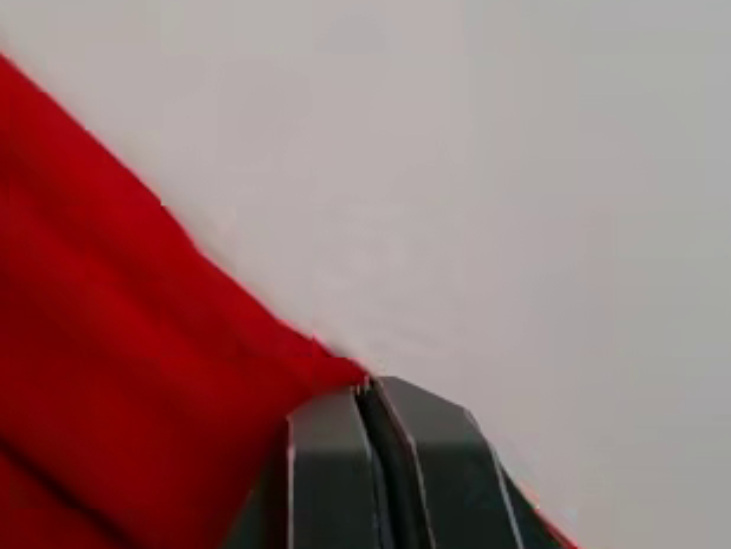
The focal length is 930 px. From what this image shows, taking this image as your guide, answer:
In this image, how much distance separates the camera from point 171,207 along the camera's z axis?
0.358ft

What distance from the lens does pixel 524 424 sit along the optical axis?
0.350ft

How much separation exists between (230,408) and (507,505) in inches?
1.38

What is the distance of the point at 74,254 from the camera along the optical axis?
0.302ft

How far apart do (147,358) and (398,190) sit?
3.5 cm

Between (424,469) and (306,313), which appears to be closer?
(424,469)

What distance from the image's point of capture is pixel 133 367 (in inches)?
3.60

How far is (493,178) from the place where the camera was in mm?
112

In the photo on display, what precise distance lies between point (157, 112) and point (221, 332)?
0.080 feet

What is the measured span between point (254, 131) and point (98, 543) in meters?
0.046

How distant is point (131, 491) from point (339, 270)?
0.032 metres

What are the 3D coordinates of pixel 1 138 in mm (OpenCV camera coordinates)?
(-37, -14, 93)

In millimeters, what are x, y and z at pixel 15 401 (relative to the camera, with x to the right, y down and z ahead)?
(-34, 12, 88)

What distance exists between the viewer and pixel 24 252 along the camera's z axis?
3.57 inches

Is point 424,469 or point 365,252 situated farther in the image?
point 365,252

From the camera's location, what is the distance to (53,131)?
0.314ft

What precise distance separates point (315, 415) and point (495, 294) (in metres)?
0.034

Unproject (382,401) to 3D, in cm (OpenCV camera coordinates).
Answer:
(0.1, 1.2, 8.4)

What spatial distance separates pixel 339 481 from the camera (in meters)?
0.070

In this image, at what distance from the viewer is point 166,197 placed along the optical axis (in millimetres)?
105
